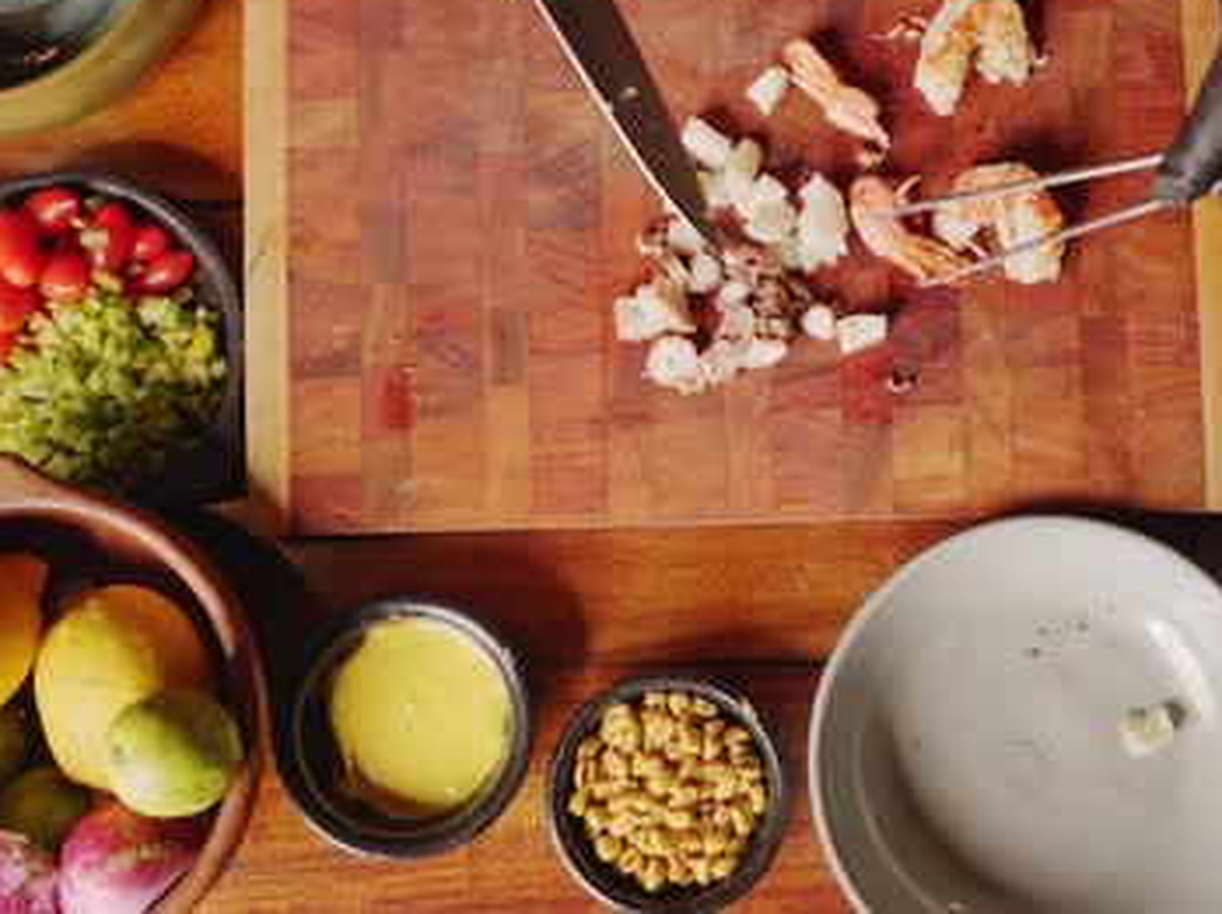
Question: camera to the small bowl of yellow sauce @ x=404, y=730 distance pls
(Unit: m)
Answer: Approximately 0.955 m.

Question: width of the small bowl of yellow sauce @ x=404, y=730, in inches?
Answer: Approximately 4.3 in.

